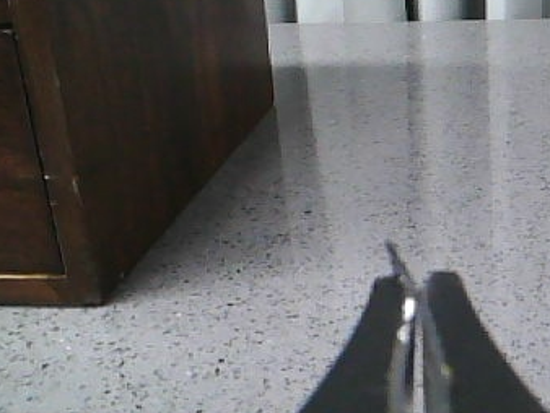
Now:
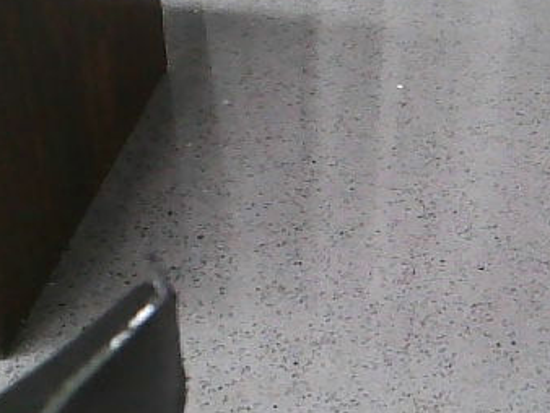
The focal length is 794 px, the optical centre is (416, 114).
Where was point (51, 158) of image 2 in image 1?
[157, 116]
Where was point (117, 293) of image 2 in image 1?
[222, 255]
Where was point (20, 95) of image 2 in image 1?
[128, 29]
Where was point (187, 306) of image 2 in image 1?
[295, 262]
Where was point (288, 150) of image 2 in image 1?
[396, 149]
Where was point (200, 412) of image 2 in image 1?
[309, 342]
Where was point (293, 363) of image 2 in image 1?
hidden
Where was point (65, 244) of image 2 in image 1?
[171, 220]
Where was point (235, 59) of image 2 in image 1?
[340, 95]
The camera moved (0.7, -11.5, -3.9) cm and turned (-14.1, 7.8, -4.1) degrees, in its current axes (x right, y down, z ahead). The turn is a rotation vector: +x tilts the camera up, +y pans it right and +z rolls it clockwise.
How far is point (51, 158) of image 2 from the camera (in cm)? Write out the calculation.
In image 1: (157, 116)
Lens distortion: small
Corrected for the turn = (157, 116) rotated by (14.1, -7.8, 4.1) degrees = (27, -114)
Disparity in y = -114 - 158 = -272 px
Pixels from centre = -114 - 114 = -228 px
Depth = (focal length * move down - pixels from centre * move ahead) / disparity = (794 * (-11.5) - (-228) * (-3.9)) / (-272) = (-9131 - 889.2) / (-272) = -10020.2 / (-272) = 36.8 cm
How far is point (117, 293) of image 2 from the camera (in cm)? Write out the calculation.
In image 1: (222, 255)
Lens distortion: small
Corrected for the turn = (222, 255) rotated by (14.1, -7.8, 4.1) degrees = (102, 41)
Disparity in y = 41 - 293 = -252 px
Pixels from centre = 41 - 114 = -73 px
Depth = (focal length * move down - pixels from centre * move ahead) / disparity = (794 * (-11.5) - (-73) * (-3.9)) / (-252) = (-9131 - 284.7) / (-252) = -9415.7 / (-252) = 37.4 cm
